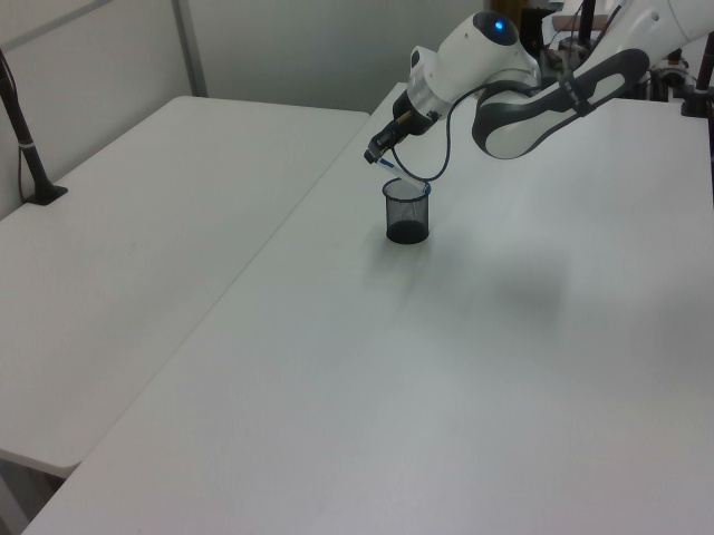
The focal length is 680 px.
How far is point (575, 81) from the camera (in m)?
0.932
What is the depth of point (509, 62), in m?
1.016
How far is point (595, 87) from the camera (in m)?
0.929
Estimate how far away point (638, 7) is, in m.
0.889
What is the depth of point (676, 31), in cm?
88.6
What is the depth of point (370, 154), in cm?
123.2
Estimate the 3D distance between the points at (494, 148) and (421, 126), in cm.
16.2
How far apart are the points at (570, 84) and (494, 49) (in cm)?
12.0
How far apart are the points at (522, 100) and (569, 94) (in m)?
0.069
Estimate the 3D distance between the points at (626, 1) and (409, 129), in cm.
37.7
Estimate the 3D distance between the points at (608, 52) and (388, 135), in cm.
38.0
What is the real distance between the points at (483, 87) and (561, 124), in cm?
14.0
